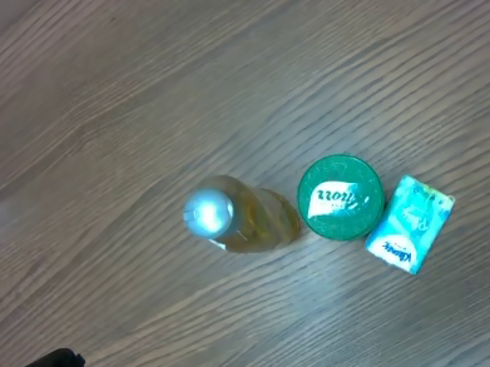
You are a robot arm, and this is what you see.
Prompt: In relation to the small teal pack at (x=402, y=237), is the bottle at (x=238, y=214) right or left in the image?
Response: left

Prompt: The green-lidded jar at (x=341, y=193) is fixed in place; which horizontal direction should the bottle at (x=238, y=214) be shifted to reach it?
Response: right

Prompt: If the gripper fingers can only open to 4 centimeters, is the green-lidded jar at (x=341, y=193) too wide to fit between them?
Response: yes

